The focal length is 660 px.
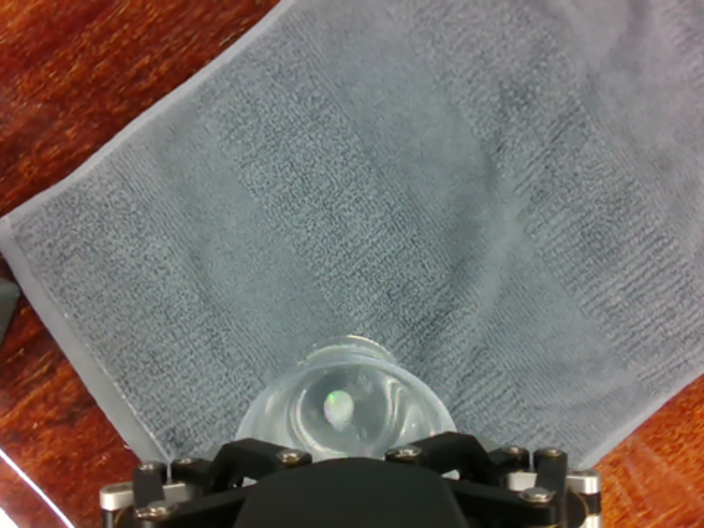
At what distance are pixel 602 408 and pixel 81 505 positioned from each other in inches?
12.33

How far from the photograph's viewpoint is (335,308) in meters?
0.386

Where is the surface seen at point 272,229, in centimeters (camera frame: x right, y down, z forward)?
(-4.6, -2.0, 38.4)

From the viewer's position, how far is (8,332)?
389 mm

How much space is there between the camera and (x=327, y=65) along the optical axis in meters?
0.380

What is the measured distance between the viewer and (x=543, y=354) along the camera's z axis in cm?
38.8

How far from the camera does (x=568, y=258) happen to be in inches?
15.20

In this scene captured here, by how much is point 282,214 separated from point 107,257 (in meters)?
0.104

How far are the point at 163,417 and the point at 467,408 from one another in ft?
0.585

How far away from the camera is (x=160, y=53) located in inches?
15.05

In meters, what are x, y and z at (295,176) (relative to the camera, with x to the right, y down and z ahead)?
(-0.033, -0.050, 0.382)

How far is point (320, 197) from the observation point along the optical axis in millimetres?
383

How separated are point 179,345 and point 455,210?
17.9 centimetres

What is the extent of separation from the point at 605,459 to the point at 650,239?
0.133 m

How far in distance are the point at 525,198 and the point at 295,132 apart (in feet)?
0.453

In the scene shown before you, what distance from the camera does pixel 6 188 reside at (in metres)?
0.388

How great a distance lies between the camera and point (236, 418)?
39.0cm

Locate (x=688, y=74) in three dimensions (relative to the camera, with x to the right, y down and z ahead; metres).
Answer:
(0.192, -0.108, 0.381)
